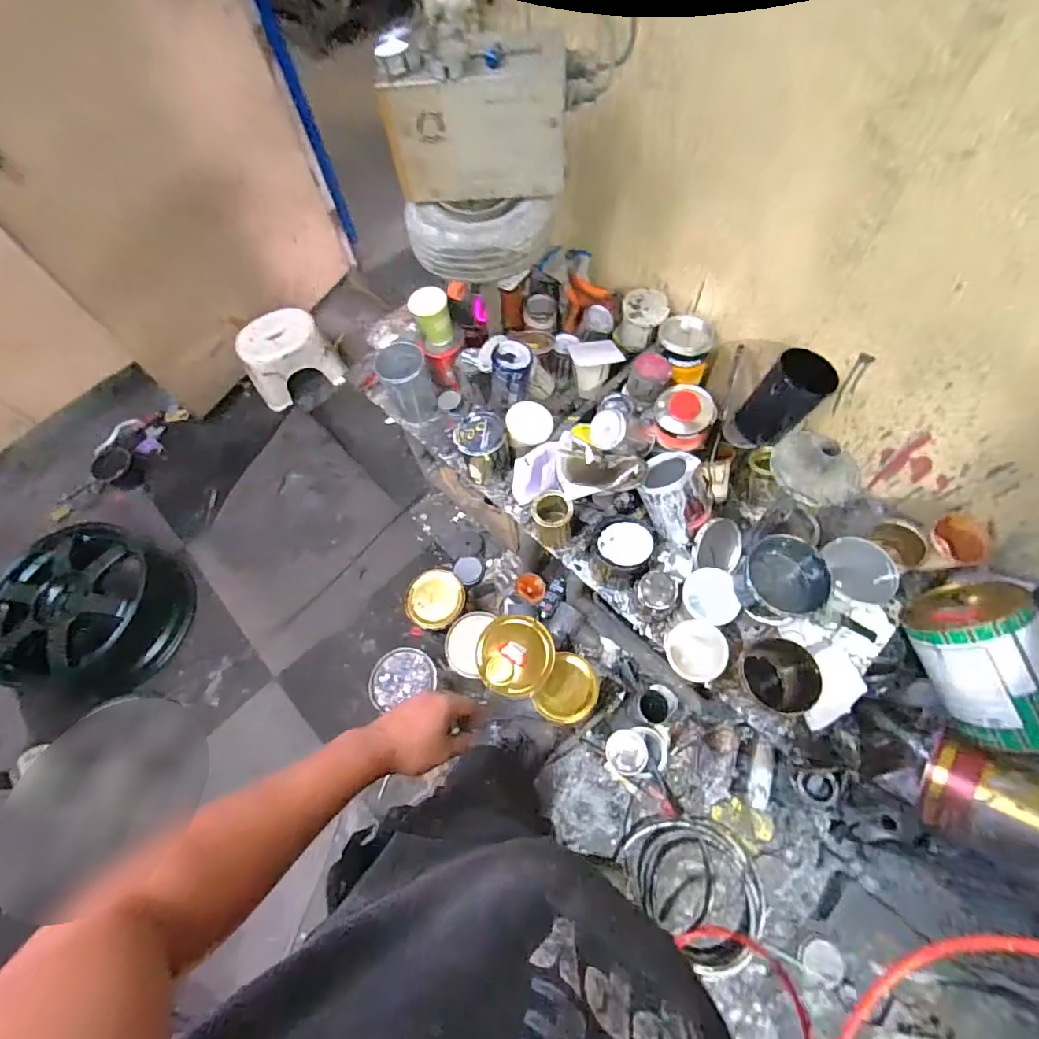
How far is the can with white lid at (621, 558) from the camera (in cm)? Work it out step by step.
Opposite edges: (623, 520), (623, 587)
Real span: about 11.9 cm
Span in the image = 587 - 520 = 67 px
Focal length: about 500 px
Depth = focal length * real span / span in the image = 500 * 11.9 / 67 = 88.8 cm
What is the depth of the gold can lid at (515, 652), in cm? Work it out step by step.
Opposite edges: (519, 615), (518, 698)
Real span: about 17.2 cm
Span in the image = sqrt((519 - 518)^2 + (698 - 615)^2) = 83 px
Depth = focal length * real span / span in the image = 500 * 17.2 / 83 = 103.6 cm
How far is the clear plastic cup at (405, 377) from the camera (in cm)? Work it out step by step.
Opposite edges: (391, 343), (421, 424)
Real span: about 18.7 cm
Span in the image = sqrt((421 - 391)^2 + (424 - 343)^2) = 86 px
Depth = focal length * real span / span in the image = 500 * 18.7 / 86 = 108.7 cm
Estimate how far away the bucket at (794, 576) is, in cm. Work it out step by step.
Opposite edges: (745, 577), (832, 578)
Real span: about 13.2 cm
Span in the image = sqrt((832 - 745)^2 + (578 - 577)^2) = 87 px
Depth = focal length * real span / span in the image = 500 * 13.2 / 87 = 75.9 cm
